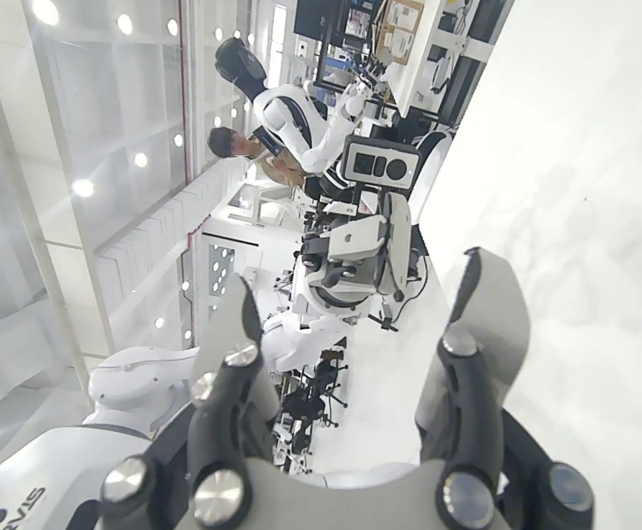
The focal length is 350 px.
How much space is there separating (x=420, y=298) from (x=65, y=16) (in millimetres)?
4568

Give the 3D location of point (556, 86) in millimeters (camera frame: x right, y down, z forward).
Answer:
(232, -174, 297)

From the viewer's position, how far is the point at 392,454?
2.339 metres

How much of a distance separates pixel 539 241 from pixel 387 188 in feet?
0.477

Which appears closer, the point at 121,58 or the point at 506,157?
the point at 506,157

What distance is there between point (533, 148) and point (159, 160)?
19.532 feet

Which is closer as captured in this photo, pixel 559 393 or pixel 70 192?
pixel 559 393

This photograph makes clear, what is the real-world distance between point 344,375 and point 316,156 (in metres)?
3.770

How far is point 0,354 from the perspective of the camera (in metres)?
3.824

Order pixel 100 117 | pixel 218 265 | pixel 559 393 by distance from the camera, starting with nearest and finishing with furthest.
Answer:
pixel 559 393
pixel 100 117
pixel 218 265

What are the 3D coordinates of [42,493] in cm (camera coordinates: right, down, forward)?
(-28.5, 23.7, 35.3)

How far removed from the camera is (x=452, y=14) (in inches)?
99.83

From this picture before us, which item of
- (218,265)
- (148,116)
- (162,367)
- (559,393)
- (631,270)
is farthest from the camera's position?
(218,265)

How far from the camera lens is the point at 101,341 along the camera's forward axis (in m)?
4.711

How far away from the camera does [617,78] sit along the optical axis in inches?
8.90

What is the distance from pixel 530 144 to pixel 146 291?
18.910ft

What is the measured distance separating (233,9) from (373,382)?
595.3 centimetres

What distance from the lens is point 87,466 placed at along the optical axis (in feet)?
1.285

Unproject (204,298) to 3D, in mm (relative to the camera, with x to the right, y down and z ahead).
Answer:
(-2051, 618, 6170)

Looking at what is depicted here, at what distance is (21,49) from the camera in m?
3.116

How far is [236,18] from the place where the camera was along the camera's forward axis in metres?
5.413

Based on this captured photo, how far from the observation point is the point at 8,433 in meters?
4.281

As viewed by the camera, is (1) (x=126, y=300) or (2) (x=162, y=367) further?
(1) (x=126, y=300)
